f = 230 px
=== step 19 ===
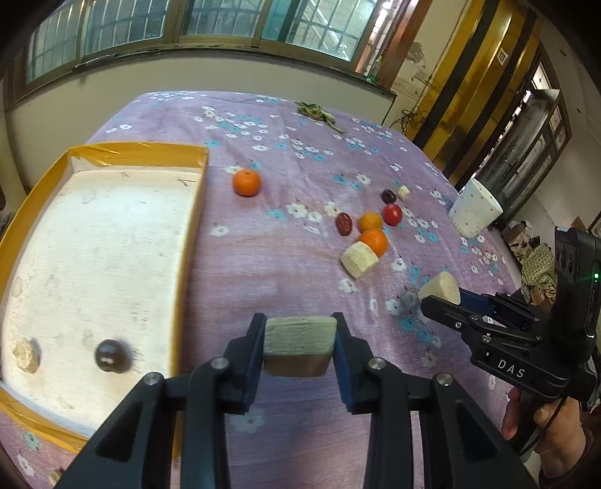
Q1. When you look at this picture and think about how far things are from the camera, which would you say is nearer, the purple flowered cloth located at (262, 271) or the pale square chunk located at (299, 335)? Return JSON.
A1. {"answer": "pale square chunk"}

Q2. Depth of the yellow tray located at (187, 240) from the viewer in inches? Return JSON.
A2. {"answer_in": 6.7}

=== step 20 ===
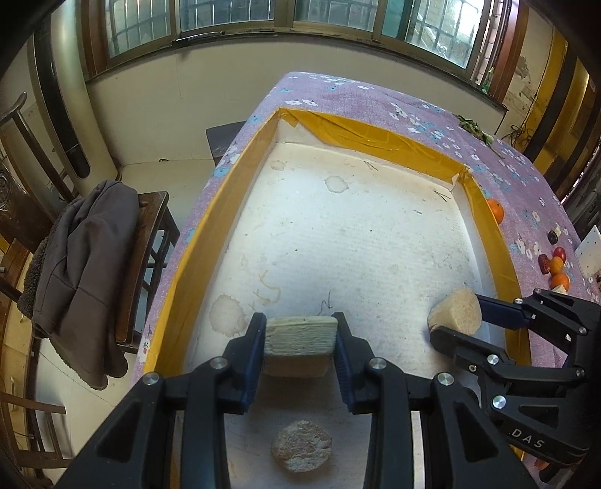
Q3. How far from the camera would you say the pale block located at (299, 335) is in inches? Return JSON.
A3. {"answer_in": 3.9}

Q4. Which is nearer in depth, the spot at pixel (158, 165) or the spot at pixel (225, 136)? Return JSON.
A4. {"answer": "spot at pixel (225, 136)"}

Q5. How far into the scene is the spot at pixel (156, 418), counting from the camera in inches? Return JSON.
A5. {"answer_in": 1.9}

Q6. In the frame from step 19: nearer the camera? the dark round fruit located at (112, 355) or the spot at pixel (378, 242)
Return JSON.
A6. {"answer": "dark round fruit located at (112, 355)"}

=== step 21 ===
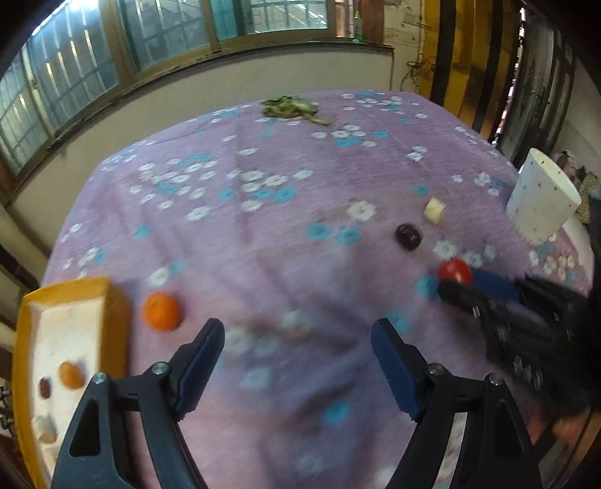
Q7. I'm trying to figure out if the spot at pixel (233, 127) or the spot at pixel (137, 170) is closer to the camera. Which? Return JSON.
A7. {"answer": "spot at pixel (137, 170)"}

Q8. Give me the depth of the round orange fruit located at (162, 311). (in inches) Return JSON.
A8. {"answer_in": 6.4}

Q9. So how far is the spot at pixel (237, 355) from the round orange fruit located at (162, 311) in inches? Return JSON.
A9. {"answer_in": 2.8}

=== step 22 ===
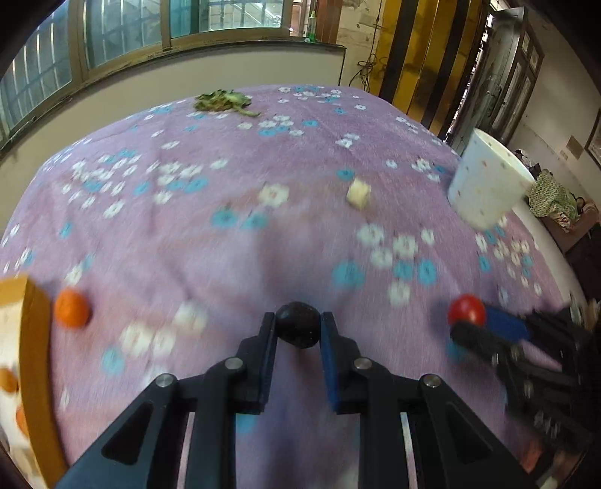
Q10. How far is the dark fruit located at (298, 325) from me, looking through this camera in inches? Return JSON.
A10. {"answer_in": 4.5}

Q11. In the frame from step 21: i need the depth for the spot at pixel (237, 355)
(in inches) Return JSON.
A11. {"answer_in": 6.3}

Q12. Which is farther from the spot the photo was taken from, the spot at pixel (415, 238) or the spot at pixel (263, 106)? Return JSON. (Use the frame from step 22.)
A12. {"answer": "spot at pixel (263, 106)"}

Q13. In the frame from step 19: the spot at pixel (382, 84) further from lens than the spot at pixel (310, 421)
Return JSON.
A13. {"answer": true}

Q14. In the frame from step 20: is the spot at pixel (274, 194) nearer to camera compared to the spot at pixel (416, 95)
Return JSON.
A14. {"answer": true}

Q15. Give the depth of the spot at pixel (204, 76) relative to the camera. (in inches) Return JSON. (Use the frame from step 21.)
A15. {"answer_in": 29.6}

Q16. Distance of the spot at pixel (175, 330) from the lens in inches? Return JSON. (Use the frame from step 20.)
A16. {"answer_in": 3.6}

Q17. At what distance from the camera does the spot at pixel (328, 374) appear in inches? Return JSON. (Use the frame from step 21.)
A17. {"answer_in": 5.8}

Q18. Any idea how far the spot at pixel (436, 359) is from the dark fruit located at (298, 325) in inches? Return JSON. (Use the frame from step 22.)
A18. {"answer_in": 4.6}

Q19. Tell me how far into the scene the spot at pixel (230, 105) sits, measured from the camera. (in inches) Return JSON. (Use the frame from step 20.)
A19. {"answer_in": 42.2}

